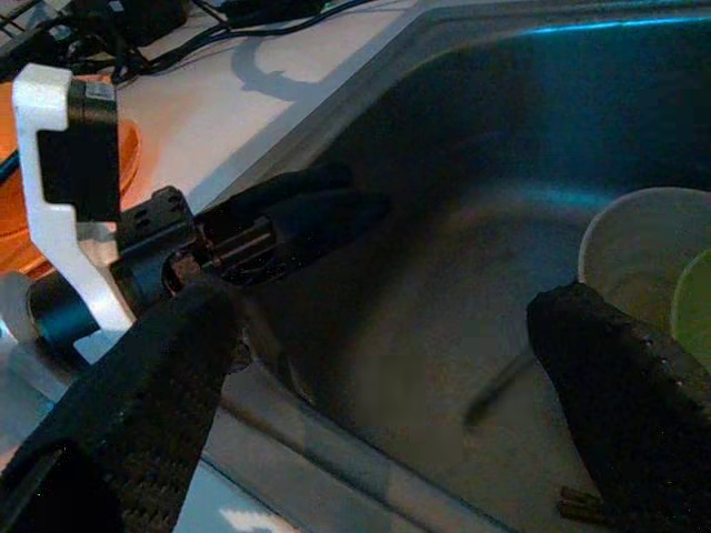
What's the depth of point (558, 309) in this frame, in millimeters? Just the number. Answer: 91
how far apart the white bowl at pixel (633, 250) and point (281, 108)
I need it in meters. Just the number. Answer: 0.287
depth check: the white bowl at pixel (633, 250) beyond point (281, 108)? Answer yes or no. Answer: No.
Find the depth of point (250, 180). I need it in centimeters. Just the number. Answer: 29.4
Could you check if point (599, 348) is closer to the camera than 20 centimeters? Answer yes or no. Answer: Yes.
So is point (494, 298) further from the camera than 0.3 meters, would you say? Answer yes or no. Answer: Yes.
